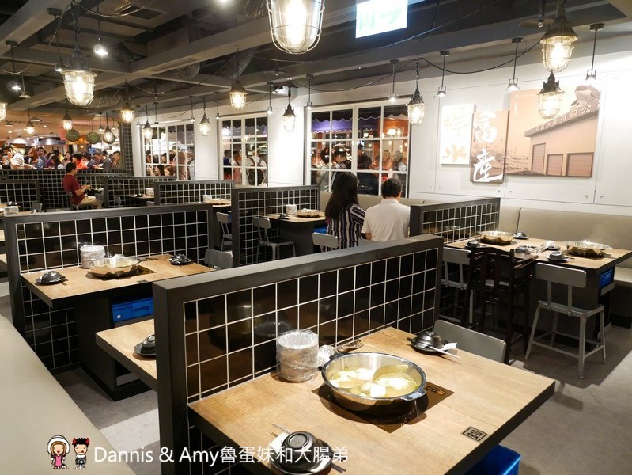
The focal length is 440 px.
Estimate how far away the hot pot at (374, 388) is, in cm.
144.4
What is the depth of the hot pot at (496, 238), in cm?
422.1
